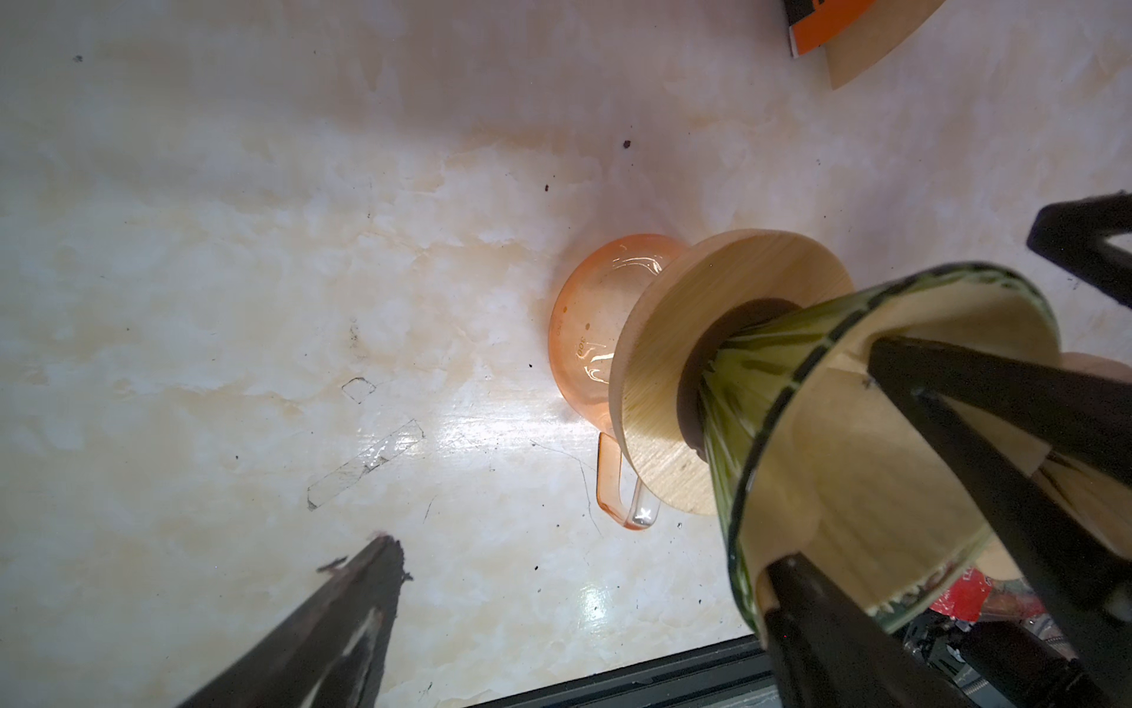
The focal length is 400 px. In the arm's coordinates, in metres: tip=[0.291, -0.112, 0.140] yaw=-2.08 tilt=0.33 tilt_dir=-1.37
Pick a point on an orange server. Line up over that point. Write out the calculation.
Orange server: pixel (588, 319)
Going straight down, the gripper lands at: (506, 372)
Offset right in the picture ~ 0.047 m
Offset up in the picture ~ 0.026 m
Picture right, in the arm's axes = (cos(yaw), sin(yaw)) = (cos(-2.08), sin(-2.08)) = (-0.487, -0.873)
Picture up, in the arm's axes = (-sin(yaw), cos(yaw)) = (0.873, -0.487)
Move = offset right * picture right + offset up * picture up = 0.047 * (-0.487, -0.873) + 0.026 * (0.873, -0.487) = (0.000, -0.054) m
New position = tip + move = (0.291, -0.112) + (0.000, -0.054) = (0.291, -0.166) m
Distance to move = sqrt(0.000**2 + (-0.054)**2) = 0.054 m
Lined up already (within 0.02 m)? 0.054 >= 0.02, so no
